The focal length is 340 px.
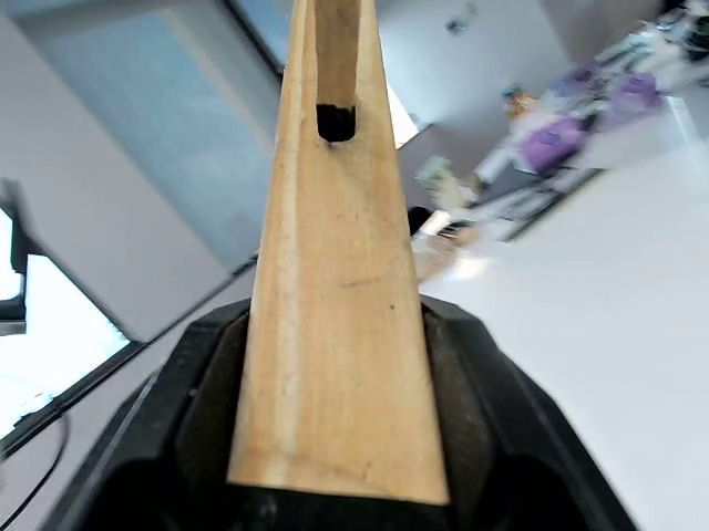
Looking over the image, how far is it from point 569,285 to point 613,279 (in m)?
0.044

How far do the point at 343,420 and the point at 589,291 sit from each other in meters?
0.418

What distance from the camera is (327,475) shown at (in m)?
0.061

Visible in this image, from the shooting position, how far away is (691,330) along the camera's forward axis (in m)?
0.270

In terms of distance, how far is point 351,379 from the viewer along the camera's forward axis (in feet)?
0.227

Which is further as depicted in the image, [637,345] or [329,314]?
[637,345]

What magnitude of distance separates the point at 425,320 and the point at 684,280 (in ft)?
1.245

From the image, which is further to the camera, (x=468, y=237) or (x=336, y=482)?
(x=468, y=237)

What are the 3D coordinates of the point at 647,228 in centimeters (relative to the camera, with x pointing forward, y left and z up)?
(40.4, -36.3, 6.8)

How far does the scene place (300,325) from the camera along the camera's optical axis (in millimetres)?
73

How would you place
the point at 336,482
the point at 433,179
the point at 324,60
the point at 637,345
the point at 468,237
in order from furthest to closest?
1. the point at 433,179
2. the point at 468,237
3. the point at 637,345
4. the point at 324,60
5. the point at 336,482

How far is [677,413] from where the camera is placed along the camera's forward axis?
0.755 feet

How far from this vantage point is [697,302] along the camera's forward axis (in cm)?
28.6

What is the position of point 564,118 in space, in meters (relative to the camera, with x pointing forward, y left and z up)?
(0.713, -0.463, 0.351)

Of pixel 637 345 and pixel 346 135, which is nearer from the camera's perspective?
pixel 346 135

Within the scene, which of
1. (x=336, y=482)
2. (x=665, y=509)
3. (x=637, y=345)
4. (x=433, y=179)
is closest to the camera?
(x=336, y=482)

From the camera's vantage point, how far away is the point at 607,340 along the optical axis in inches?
12.36

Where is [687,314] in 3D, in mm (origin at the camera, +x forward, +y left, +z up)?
(284, -291, -26)

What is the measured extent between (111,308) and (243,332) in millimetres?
1555

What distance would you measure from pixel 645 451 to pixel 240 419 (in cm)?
28.6

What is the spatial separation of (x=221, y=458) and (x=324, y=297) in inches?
1.49

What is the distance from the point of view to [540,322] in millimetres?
389

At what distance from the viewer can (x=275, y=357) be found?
0.070 meters
